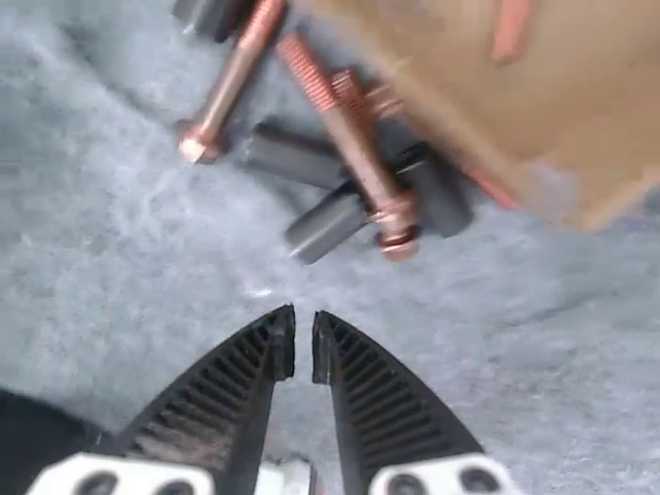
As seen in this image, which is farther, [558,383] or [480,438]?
[480,438]

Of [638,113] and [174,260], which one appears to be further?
[174,260]

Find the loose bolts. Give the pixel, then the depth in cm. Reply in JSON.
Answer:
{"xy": [344, 129], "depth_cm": 16.2}

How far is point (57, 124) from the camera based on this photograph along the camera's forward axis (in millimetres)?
178

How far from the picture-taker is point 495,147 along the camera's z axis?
0.136 metres

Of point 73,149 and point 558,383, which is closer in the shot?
point 73,149

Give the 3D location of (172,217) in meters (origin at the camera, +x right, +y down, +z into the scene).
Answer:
(-0.070, -0.013, 0.194)

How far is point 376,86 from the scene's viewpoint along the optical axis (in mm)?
163

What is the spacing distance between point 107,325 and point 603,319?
0.752ft

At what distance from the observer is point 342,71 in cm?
16.1

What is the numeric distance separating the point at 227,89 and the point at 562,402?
212 mm

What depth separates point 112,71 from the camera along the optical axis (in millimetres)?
168

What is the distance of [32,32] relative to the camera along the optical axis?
0.163m

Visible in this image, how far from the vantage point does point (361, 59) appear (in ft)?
0.533

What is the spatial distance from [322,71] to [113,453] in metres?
0.129

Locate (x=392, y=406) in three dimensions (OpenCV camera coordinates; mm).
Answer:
(10, 32, 94)

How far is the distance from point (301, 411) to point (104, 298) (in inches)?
4.42

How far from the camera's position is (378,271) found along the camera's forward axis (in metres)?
0.203
